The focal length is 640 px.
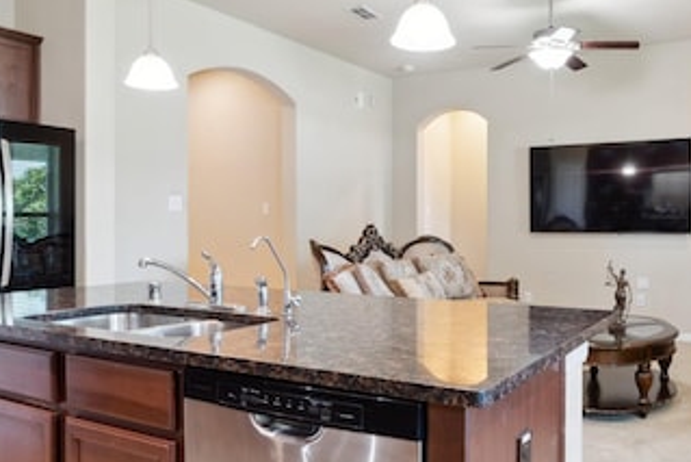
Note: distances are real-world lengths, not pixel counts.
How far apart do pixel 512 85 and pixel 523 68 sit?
22 centimetres

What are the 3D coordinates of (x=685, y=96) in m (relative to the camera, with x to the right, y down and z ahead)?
(3.31, -1.30, 5.95)

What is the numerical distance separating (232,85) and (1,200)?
390 centimetres

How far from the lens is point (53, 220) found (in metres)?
4.11

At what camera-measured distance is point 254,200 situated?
7.06 m

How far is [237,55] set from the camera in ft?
18.4

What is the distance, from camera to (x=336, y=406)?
1267mm

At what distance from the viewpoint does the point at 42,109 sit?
4499mm

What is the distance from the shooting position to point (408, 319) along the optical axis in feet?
6.56

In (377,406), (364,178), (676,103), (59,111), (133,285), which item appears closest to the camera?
(377,406)

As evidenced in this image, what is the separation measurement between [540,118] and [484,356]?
233 inches

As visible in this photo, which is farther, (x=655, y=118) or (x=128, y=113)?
(x=655, y=118)

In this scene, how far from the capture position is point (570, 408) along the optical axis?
1.68m

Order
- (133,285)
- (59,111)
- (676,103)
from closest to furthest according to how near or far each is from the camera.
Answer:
(133,285) → (59,111) → (676,103)

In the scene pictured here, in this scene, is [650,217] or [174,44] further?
[650,217]

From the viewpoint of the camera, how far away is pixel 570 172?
6.58m

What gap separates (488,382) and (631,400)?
11.2 ft

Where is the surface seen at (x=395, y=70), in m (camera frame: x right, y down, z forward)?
(0.60, -1.80, 7.26)

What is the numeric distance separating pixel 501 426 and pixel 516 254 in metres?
5.97

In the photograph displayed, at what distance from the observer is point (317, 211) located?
649 centimetres

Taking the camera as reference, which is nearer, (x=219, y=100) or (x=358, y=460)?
(x=358, y=460)

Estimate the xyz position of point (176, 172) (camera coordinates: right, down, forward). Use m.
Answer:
(-1.25, -0.44, 5.05)

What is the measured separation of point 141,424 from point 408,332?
71 centimetres
